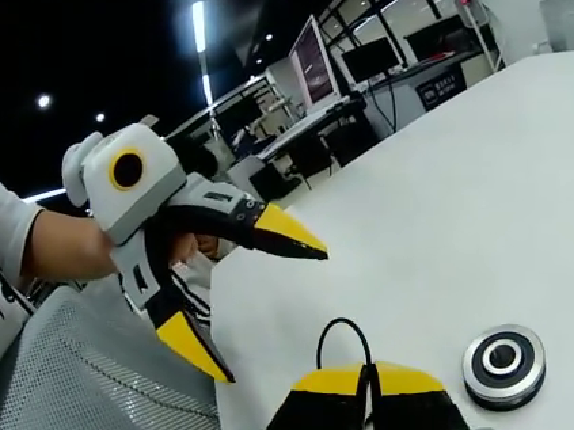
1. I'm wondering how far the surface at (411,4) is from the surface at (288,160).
2.66 m.
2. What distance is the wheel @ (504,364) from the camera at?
0.09 m.
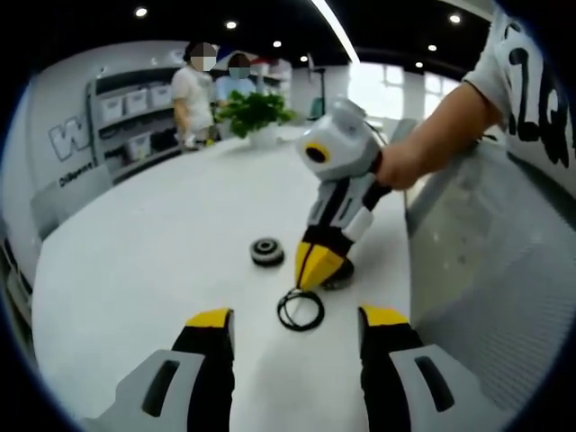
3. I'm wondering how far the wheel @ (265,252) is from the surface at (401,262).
0.18 m.
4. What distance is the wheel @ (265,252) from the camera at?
0.23 m.
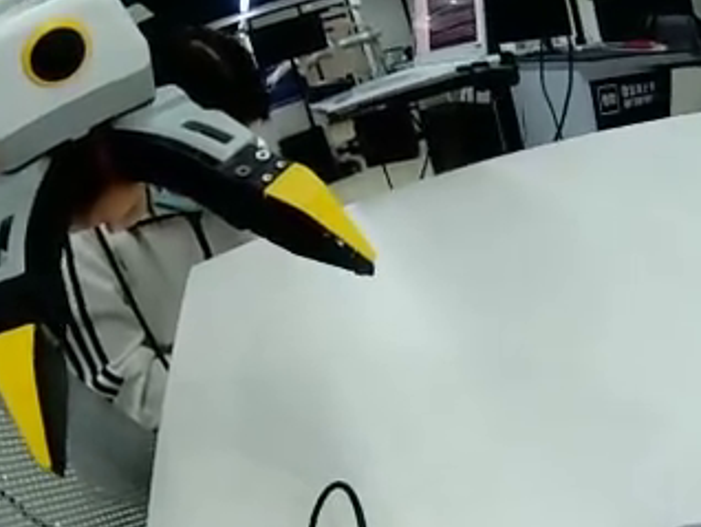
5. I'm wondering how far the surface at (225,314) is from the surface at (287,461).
0.19 m.
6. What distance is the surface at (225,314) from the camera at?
0.37 m.
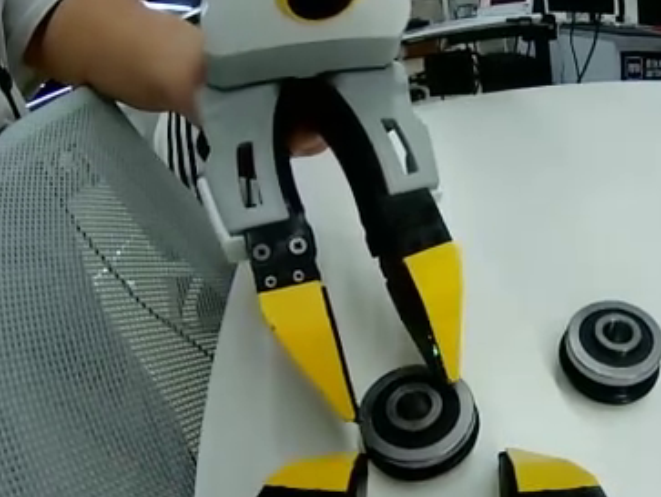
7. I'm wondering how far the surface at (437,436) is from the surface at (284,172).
0.11 m.
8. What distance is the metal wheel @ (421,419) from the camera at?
0.12 m.
